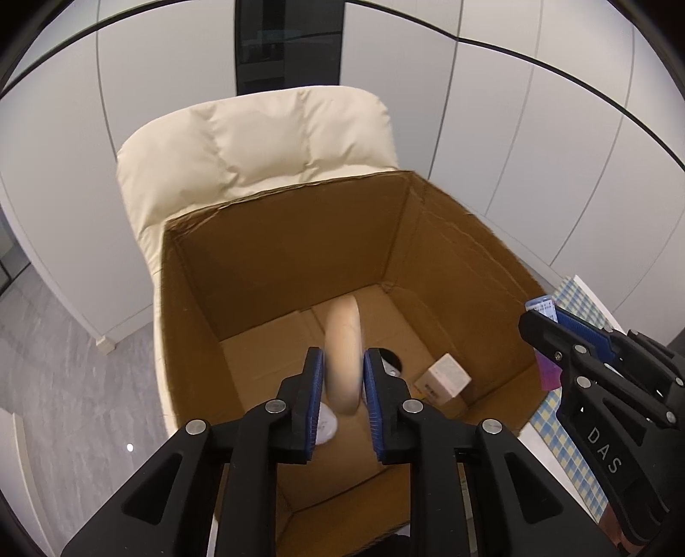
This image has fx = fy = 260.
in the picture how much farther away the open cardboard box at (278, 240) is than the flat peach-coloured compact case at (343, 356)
~17.4cm

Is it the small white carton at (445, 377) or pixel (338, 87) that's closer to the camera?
The small white carton at (445, 377)

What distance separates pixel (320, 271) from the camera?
~36.1cm

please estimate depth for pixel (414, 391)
~33.7cm

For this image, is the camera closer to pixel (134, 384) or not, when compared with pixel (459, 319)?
No

